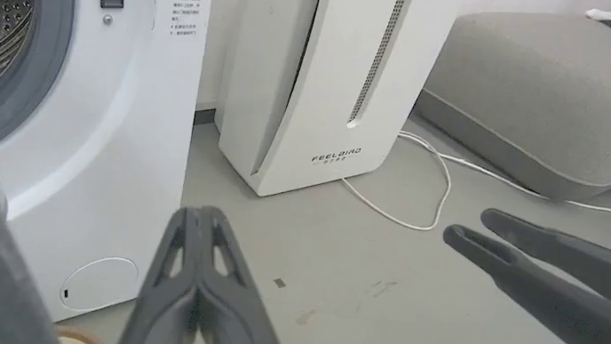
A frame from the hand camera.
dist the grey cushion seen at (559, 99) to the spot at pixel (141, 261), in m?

The distance is about 1.014 metres.

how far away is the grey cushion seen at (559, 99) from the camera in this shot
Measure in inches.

Estimated at 44.5 inches.

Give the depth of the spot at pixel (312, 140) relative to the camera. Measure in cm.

It's 89.2 centimetres away.

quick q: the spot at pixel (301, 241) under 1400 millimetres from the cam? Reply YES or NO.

YES.

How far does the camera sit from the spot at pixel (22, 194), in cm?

42.4 centimetres, roughly.

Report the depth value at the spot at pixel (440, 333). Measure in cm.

About 80.8 centimetres from the camera.

